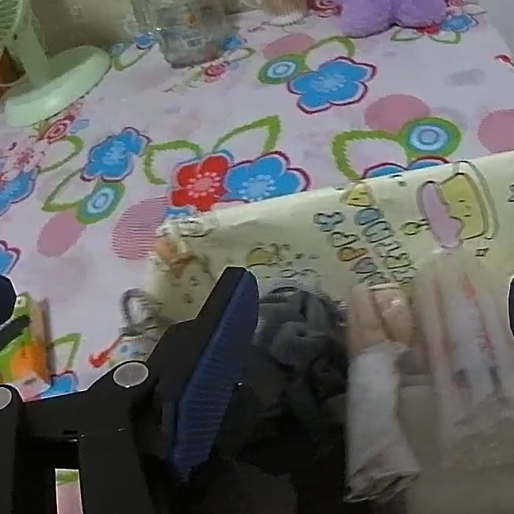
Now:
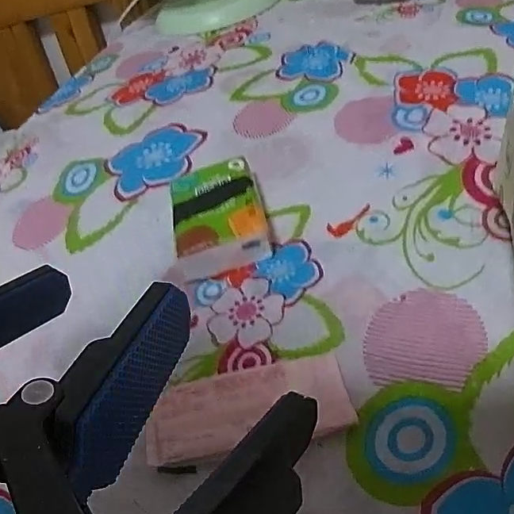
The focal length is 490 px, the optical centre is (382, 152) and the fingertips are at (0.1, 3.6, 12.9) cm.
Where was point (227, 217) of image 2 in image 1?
[9, 360]
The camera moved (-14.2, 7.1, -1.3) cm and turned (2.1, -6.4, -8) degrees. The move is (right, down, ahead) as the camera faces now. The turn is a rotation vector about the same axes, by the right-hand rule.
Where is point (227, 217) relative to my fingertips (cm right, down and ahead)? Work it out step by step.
Same point in image 1: (9, 360)
Lens distortion: too large to triangulate
Estimated depth ≈ 25.7 cm
Right of the camera ≈ -8.5 cm
Down from the camera ≈ 3.5 cm
From the fingertips = (right, down, depth) − fingertips = (-8.5, 3.5, 25.7) − (0.1, 3.6, 12.9) = (-8.6, -0.1, 12.8) cm
Would the fingertips close on that exact spot? no
